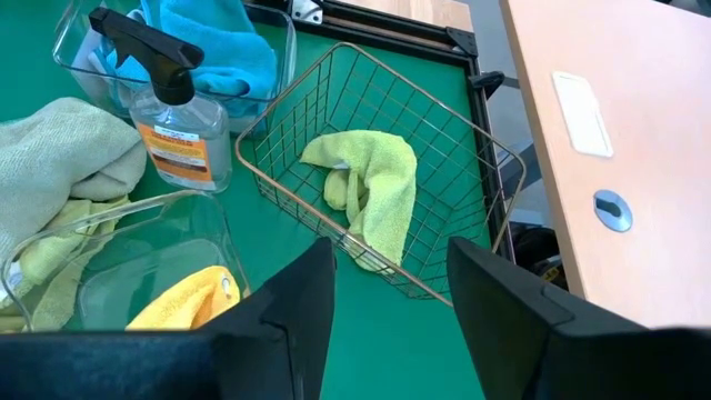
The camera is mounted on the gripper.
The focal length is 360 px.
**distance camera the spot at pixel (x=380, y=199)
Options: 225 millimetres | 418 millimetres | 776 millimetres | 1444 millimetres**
418 millimetres

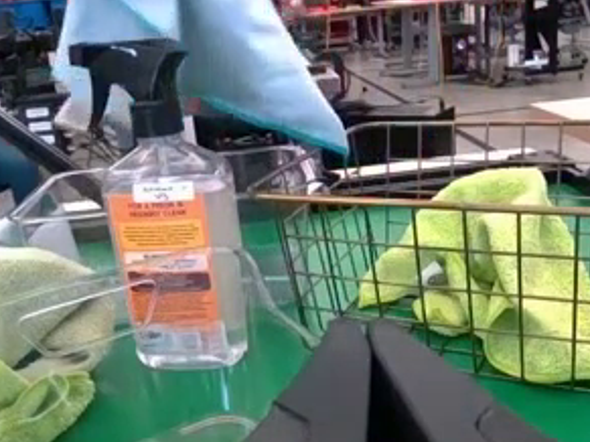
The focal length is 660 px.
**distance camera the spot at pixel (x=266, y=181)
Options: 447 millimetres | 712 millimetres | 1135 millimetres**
712 millimetres

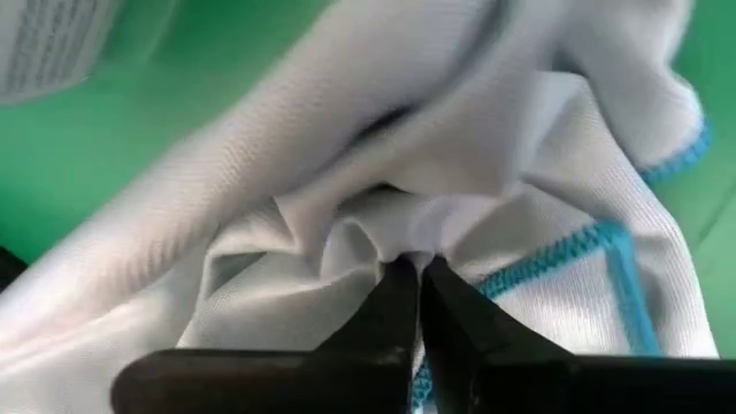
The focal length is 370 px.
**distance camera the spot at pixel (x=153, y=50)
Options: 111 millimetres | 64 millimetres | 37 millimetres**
111 millimetres

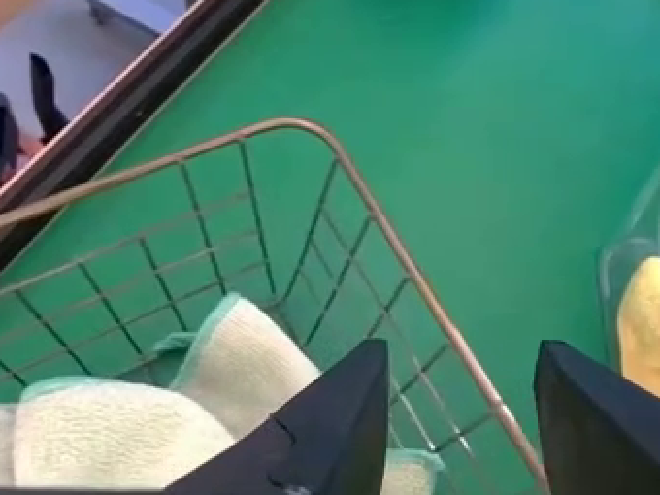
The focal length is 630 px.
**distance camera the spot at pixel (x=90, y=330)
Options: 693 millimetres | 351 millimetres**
351 millimetres

